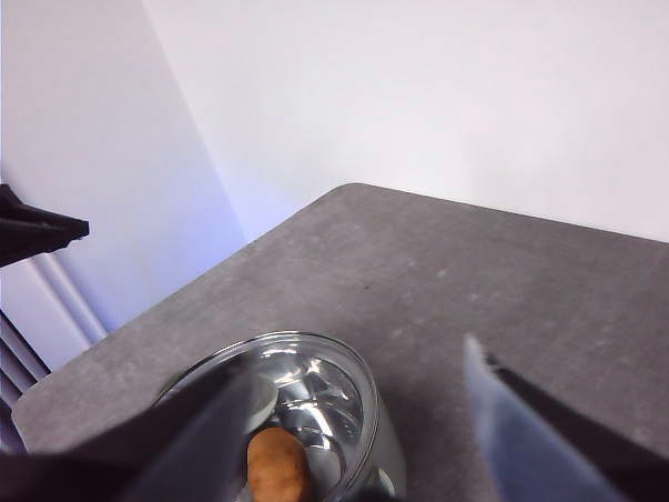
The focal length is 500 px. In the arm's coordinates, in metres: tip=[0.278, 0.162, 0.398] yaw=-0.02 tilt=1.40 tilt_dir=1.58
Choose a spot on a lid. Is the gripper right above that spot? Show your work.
Lid: pixel (316, 389)
Where the gripper would land: below the picture
Offset right in the picture ≈ -0.097 m
Offset up in the picture ≈ 0.289 m
Picture right, in the arm's axes = (cos(yaw), sin(yaw)) = (cos(-0.02), sin(-0.02)) = (1.000, -0.020)
Picture up, in the arm's axes = (-sin(yaw), cos(yaw)) = (0.020, 1.000)
Move = offset right × picture right + offset up × picture up = -0.097 × (1.000, -0.020) + 0.289 × (0.020, 1.000) = (-0.091, 0.291) m
Target = tip + move = (0.278, 0.162) + (-0.091, 0.291) = (0.187, 0.453) m
Distance to move = √((-0.091)² + 0.291²) = 0.305 m
Lined up (within 0.02 m)? 0.305 ≥ 0.02, so no
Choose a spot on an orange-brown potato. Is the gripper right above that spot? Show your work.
Orange-brown potato: pixel (277, 477)
Where the gripper would land: below the picture
Offset right in the picture ≈ -0.121 m
Offset up in the picture ≈ 0.181 m
Picture right, in the arm's axes = (cos(yaw), sin(yaw)) = (cos(-0.02), sin(-0.02)) = (1.000, -0.020)
Picture up, in the arm's axes = (-sin(yaw), cos(yaw)) = (0.020, 1.000)
Move = offset right × picture right + offset up × picture up = -0.121 × (1.000, -0.020) + 0.181 × (0.020, 1.000) = (-0.117, 0.183) m
Target = tip + move = (0.278, 0.162) + (-0.117, 0.183) = (0.161, 0.345) m
Distance to move = √((-0.117)² + 0.183²) = 0.217 m
Lined up (within 0.02 m)? 0.217 ≥ 0.02, so no
